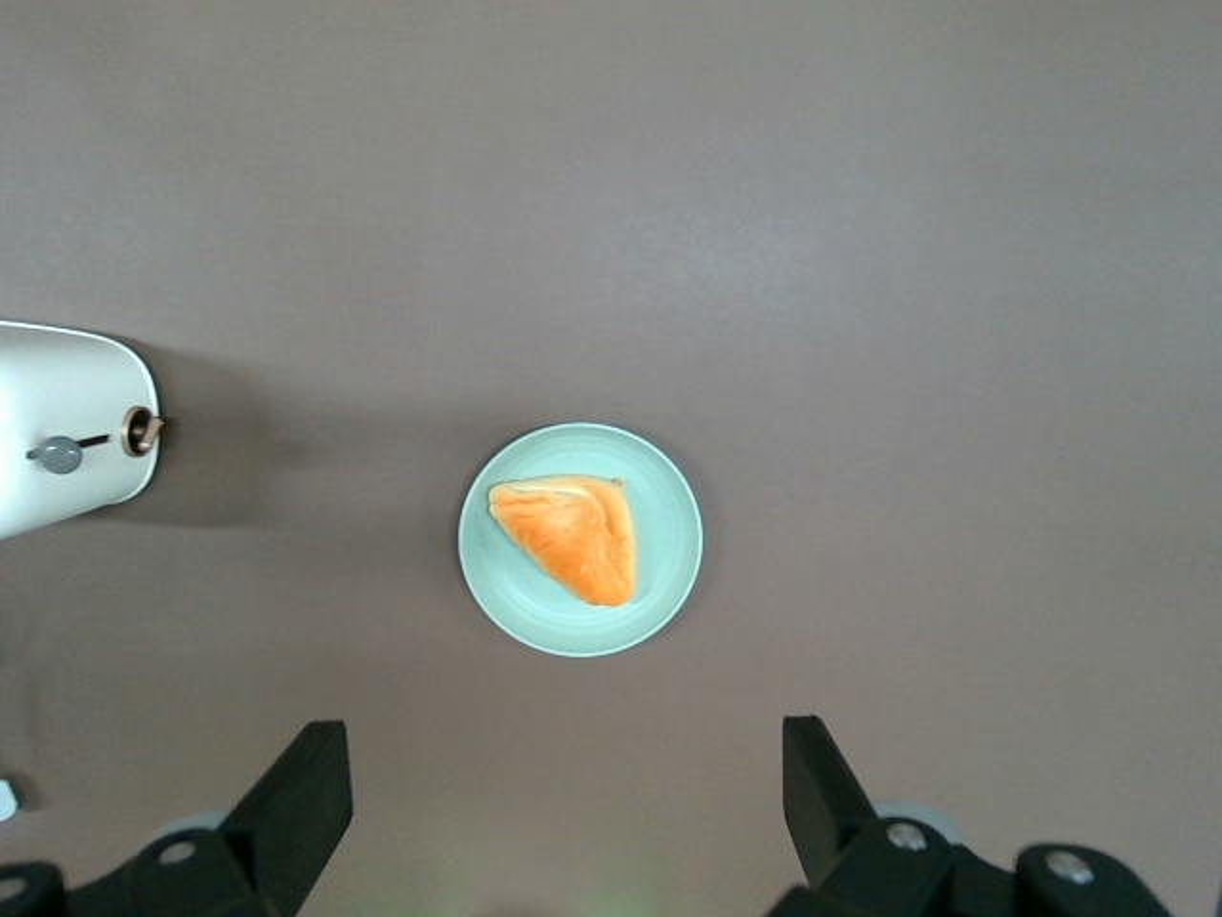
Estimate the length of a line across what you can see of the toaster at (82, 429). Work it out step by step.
Real size ≈ 13.7 cm
Edges: (82, 331), (82, 514)
Size in pixels = 514 - 331 = 183 px
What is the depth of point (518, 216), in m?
0.578
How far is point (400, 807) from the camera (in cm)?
66.3
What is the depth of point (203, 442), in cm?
60.0
